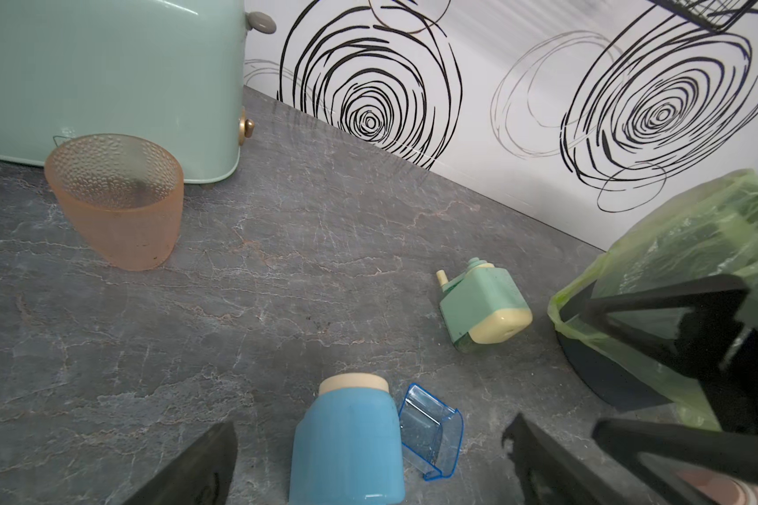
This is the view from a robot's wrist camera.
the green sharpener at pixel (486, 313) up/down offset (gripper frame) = Down: 8 centimetres
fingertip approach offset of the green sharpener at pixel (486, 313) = 18 centimetres
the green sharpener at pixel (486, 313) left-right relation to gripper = Right
